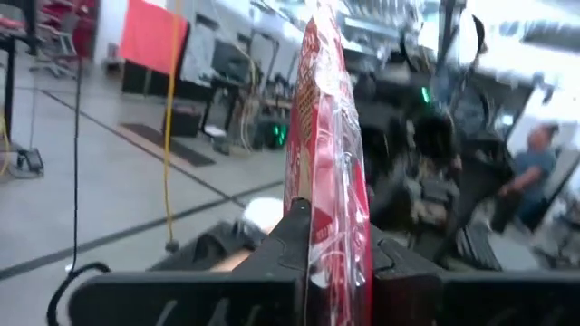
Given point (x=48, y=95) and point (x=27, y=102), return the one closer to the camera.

Point (x=27, y=102)

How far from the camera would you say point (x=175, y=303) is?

About 0.03 m

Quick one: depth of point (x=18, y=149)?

About 2.27 m

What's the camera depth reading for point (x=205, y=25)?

About 4.91 m

